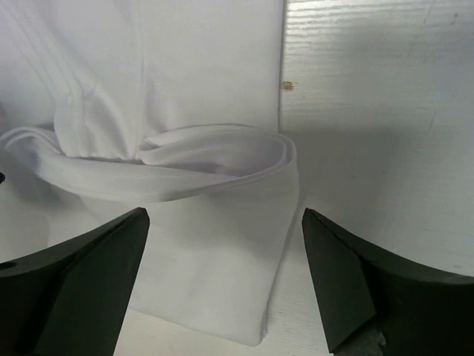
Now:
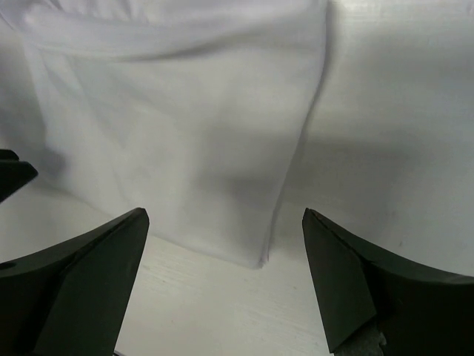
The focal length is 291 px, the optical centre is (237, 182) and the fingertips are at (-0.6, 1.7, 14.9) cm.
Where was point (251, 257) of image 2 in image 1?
[252, 331]
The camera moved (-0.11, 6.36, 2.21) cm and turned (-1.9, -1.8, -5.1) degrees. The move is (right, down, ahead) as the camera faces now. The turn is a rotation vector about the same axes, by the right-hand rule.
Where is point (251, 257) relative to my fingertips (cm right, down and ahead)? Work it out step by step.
Match in image 1: (252, 331)
Lens distortion: small
With the camera's turn undone = (252, 331) rotated by (1.9, 1.8, 5.1) degrees = (248, 320)
Disparity in y = 320 - 257 = 63 px
Pixels from centre = 320 - 182 = 138 px
Depth = (focal length * move down - pixels from centre * move ahead) / disparity = (291 * 6.36 - 138 * 2.21) / 63 = (1850.76 - 304.98) / 63 = 1545.78 / 63 = 24.5 cm
Right of the camera = (x - centre x) * depth / focal length = (251 - 237) * 24.5 / 291 = 1.2 cm
Down from the camera = (y - centre y) * depth / focal length = (257 - 182) * 24.5 / 291 = 6.3 cm
Offset = (right, down, depth) - fingertips = (1.2, 6.3, 24.5) - (-0.6, 1.7, 14.9) = (1.8, 4.6, 9.6) cm
Between the fingers? no
